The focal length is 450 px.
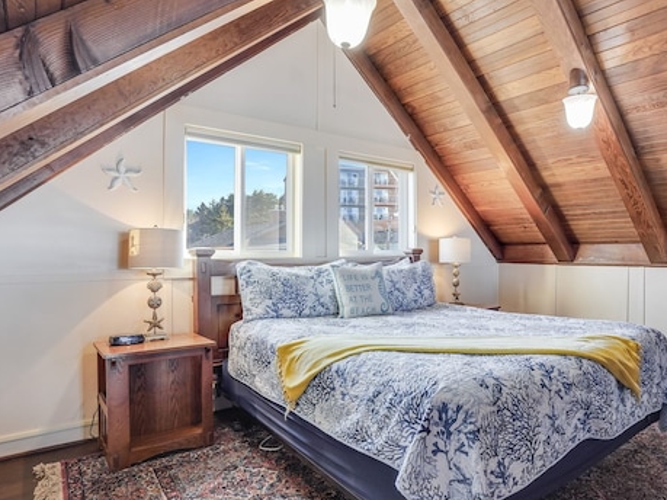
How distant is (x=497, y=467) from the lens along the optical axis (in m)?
1.48

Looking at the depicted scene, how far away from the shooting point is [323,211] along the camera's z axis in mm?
3897

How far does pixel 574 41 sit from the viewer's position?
2.79 metres

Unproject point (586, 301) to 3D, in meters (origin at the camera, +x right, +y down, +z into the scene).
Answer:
(2.63, 0.54, 4.50)

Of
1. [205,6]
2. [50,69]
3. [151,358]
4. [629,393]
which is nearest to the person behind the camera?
[50,69]

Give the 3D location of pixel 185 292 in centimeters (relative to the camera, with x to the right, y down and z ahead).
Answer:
(-103, 30, 327)

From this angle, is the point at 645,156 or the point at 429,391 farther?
the point at 645,156

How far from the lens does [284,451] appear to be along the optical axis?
2.69m

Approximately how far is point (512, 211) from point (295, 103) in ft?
8.23

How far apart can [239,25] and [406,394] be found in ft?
5.81

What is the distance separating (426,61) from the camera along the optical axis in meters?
3.85

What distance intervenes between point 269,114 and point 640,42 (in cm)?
263

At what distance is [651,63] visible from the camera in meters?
2.79

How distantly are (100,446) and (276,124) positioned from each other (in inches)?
99.1

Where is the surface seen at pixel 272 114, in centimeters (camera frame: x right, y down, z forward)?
(-48, -109, 367)

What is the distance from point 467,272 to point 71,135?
13.5 feet

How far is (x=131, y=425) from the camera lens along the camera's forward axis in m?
2.86

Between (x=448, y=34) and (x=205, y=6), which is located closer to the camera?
(x=205, y=6)

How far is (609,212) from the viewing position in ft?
13.0

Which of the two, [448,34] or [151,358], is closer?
[151,358]

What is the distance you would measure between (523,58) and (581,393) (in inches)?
99.8

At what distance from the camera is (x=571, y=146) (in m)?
3.60

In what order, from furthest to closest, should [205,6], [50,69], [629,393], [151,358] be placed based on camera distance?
[151,358]
[629,393]
[205,6]
[50,69]
